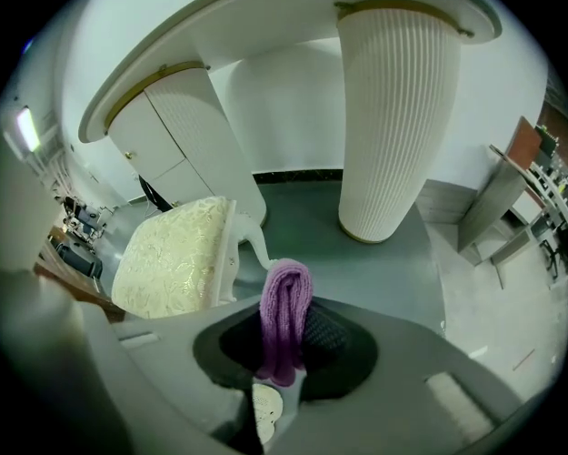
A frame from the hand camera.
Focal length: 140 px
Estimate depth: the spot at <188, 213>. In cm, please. 23.7 centimeters.
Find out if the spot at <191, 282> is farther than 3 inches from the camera Yes.
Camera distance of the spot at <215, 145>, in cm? 37.5 centimeters.
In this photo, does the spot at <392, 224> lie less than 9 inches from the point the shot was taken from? No.
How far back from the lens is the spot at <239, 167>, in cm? 50.6 centimeters.
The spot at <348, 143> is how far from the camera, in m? 0.372 meters.
